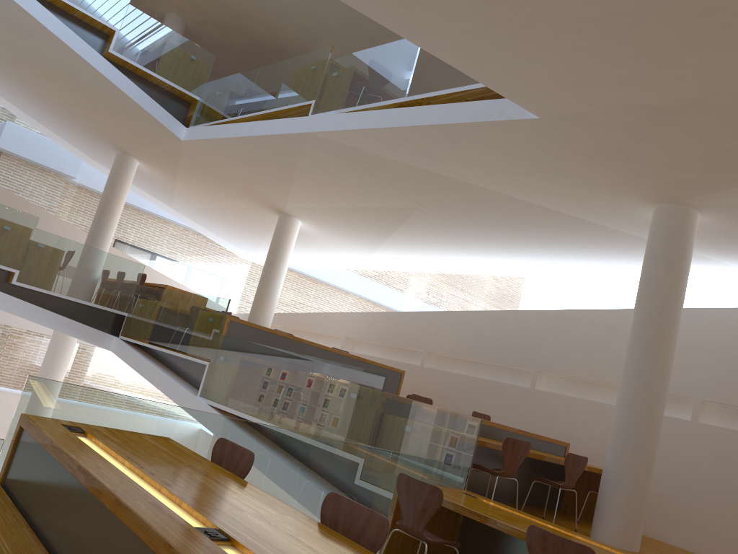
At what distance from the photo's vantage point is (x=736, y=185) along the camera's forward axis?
17.9 ft

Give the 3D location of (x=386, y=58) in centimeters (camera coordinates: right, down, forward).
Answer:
(20, -246, 720)

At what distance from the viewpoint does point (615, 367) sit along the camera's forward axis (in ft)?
26.8

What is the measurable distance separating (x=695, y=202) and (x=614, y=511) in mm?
2973

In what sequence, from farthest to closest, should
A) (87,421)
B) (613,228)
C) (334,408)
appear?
(613,228) → (334,408) → (87,421)

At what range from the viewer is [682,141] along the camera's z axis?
16.5 feet

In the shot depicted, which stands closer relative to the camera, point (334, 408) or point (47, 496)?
point (47, 496)

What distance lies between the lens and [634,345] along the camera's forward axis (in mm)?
6092

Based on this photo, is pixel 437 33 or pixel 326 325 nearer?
pixel 437 33

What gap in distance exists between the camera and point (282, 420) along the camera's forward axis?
6501 millimetres

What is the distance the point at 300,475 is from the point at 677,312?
404 cm

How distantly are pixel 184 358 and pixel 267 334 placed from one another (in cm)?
107

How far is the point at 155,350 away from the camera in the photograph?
9163mm

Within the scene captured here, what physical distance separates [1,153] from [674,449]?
12.7 meters

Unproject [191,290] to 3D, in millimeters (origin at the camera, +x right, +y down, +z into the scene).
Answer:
(-4161, 312, 14968)

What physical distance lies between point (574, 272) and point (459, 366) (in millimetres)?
2413

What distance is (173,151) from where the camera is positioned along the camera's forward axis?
35.4ft

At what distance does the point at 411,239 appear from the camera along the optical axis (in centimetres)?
1045

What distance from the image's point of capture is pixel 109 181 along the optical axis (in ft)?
39.3

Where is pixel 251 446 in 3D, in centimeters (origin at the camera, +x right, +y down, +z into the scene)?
(-70, 100, 380)

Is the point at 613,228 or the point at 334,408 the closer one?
the point at 334,408

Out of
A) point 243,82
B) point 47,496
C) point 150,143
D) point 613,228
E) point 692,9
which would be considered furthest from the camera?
point 150,143

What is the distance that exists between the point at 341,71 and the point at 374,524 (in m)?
6.33
